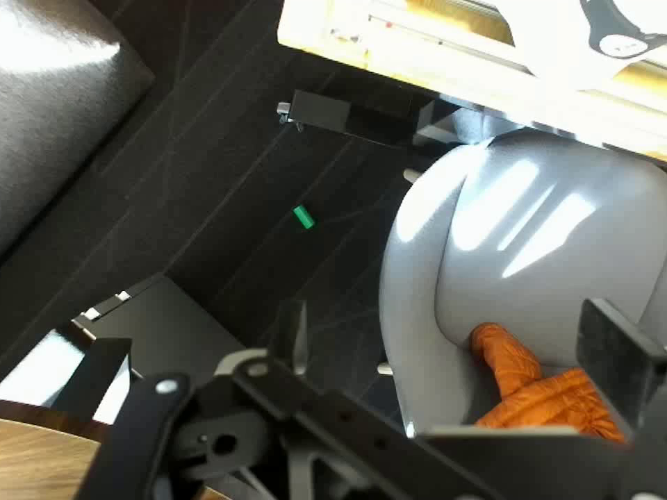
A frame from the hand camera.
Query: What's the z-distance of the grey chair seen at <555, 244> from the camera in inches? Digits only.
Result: 38.4
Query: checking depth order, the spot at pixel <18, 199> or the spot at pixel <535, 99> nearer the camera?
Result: spot at pixel <535, 99>
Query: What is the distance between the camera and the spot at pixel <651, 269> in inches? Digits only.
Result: 38.6
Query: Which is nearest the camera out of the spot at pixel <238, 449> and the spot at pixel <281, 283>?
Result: spot at pixel <238, 449>
